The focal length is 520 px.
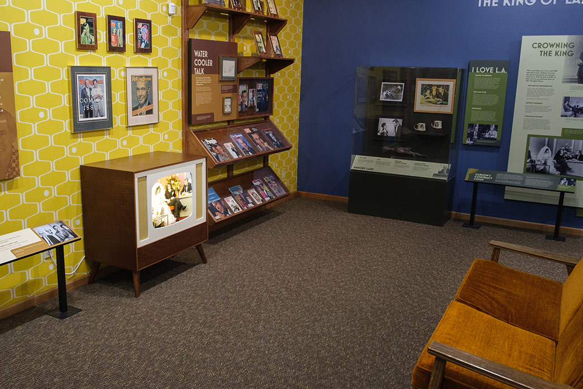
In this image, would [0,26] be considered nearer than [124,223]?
Yes

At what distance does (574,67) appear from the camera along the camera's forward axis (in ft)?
19.0

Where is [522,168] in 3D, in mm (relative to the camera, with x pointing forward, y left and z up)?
(6231, -2633, 308)

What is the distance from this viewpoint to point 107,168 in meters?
3.82

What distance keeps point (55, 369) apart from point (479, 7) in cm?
574

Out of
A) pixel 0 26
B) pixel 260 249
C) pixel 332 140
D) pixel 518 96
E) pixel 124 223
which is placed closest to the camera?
pixel 0 26

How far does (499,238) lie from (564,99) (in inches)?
65.7

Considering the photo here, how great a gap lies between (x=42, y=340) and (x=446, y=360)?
2.47 metres

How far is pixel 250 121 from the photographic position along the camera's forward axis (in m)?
6.12

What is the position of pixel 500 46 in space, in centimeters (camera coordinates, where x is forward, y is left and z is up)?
(614, -238, 171)

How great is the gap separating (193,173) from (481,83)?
3.67 metres

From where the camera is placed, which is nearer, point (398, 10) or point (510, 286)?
point (510, 286)

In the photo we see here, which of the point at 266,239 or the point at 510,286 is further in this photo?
the point at 266,239

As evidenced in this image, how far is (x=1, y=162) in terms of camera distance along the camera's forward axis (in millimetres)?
3297

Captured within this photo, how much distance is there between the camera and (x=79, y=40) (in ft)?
12.3

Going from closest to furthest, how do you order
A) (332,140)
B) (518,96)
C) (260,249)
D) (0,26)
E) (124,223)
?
(0,26) < (124,223) < (260,249) < (518,96) < (332,140)

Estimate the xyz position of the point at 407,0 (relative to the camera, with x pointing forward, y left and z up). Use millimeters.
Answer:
(6441, -1415, 2381)

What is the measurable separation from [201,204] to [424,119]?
3054 mm

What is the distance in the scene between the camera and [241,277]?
443 cm

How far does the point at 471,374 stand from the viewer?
7.90 ft

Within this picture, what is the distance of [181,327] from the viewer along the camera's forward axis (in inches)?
139

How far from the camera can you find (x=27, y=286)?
12.1ft

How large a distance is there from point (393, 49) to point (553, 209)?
2652 millimetres
